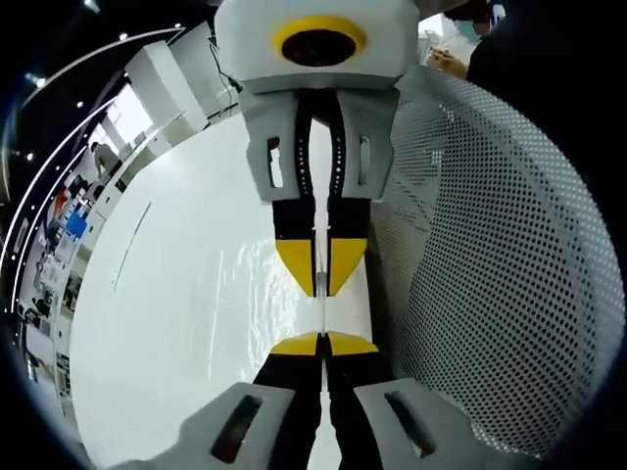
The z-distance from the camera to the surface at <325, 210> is 26.1 centimetres.
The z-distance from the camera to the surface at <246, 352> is 18.1 centimetres.
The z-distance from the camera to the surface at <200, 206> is 35.5 centimetres.
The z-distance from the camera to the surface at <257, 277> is 23.1 centimetres.
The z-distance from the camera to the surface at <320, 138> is 37.1 centimetres.
